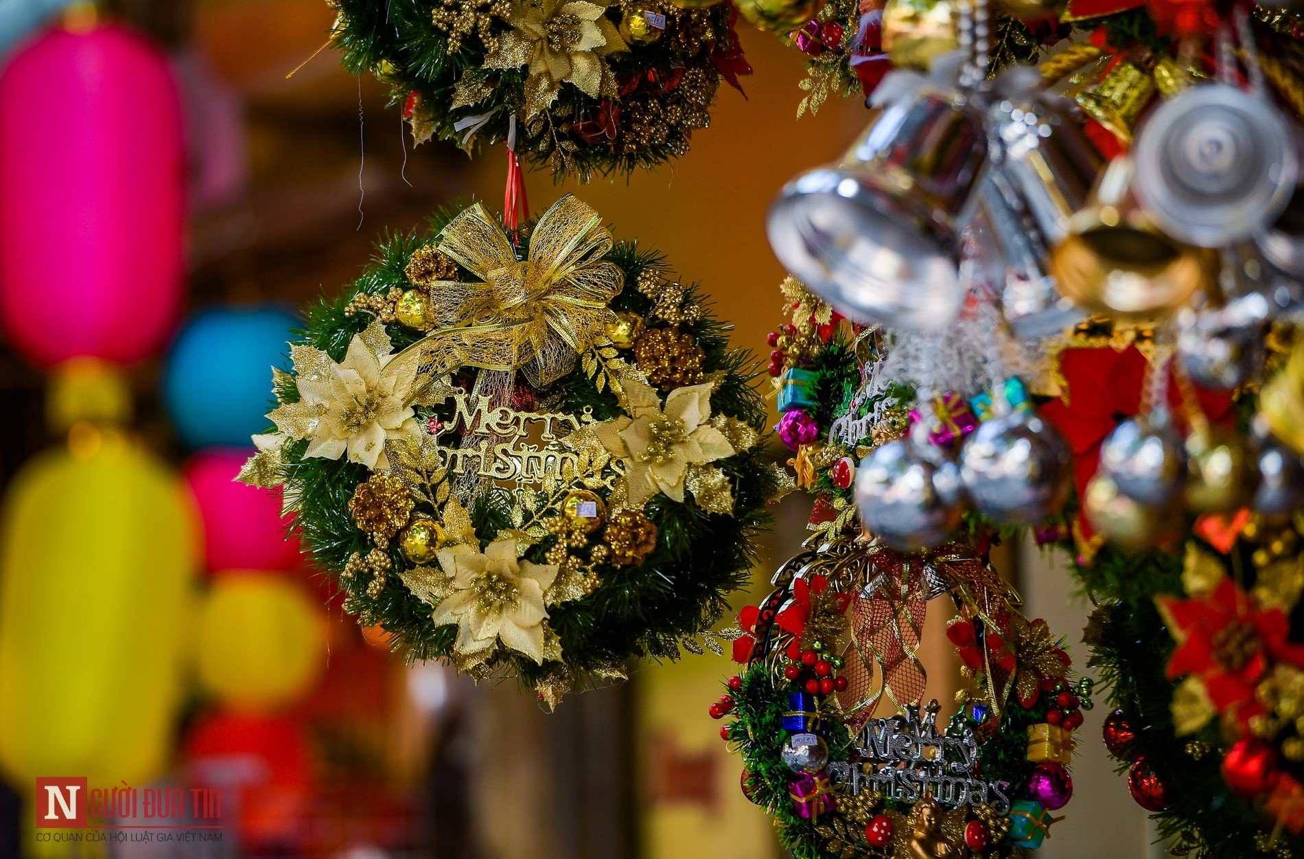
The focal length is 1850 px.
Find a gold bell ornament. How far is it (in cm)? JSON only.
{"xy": [1127, 255], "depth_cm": 89.2}
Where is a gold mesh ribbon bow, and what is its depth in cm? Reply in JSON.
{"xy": [524, 291], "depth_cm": 128.1}
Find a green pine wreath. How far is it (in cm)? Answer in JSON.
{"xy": [428, 505], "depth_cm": 126.8}
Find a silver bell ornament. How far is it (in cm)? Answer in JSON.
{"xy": [888, 211], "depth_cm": 90.1}
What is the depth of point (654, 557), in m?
1.259
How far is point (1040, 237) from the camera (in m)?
0.949
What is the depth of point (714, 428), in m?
1.263
